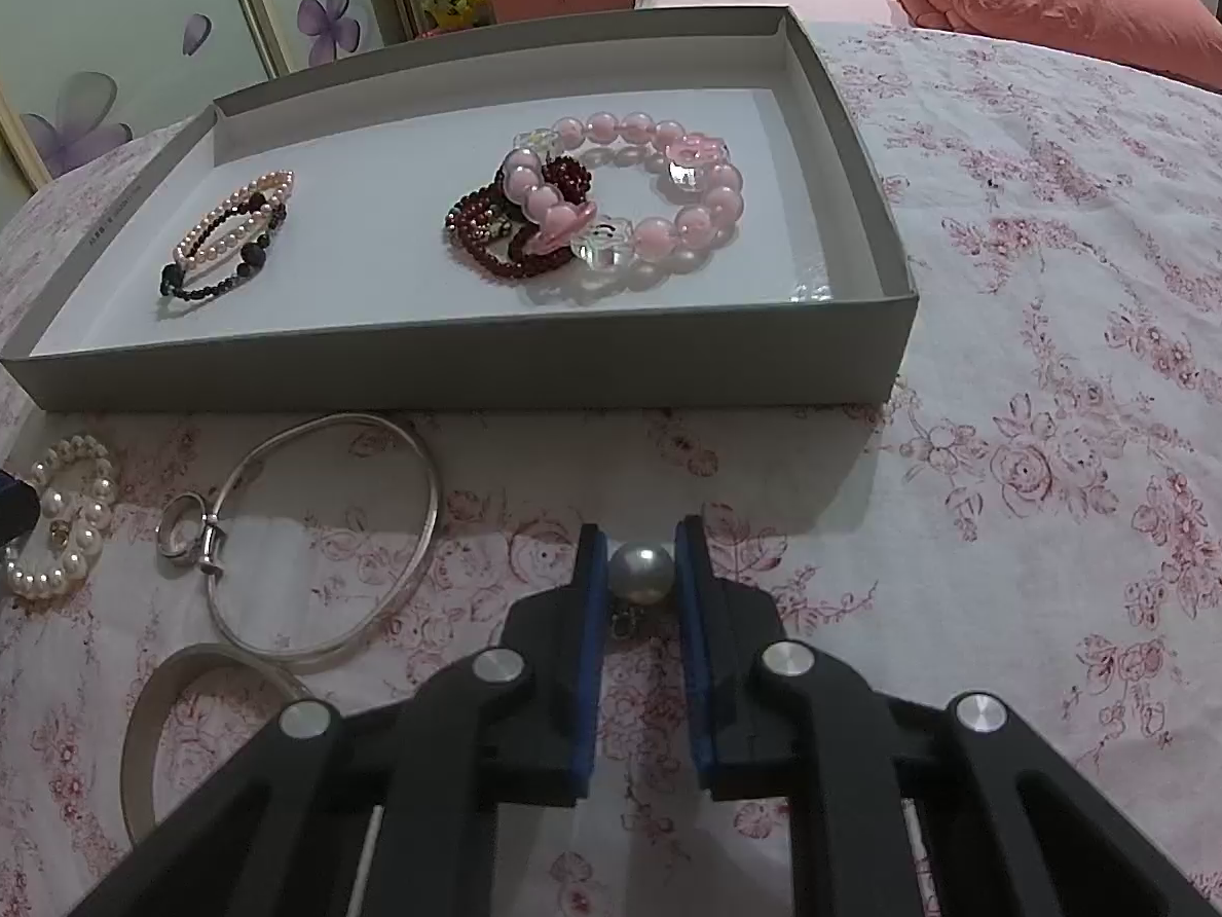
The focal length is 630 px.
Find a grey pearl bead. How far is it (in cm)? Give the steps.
Position in the image: (641, 571)
Edges: (641, 543), (641, 606)
Size in pixels = 606 − 543 = 63 px
Physical size ≈ 1.2 cm
Depth = focal length × physical size / size in pixels = 630 × 1.2 / 63 = 12.0 cm
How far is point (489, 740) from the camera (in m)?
0.07
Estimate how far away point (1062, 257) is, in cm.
17.7
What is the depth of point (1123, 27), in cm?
74.3
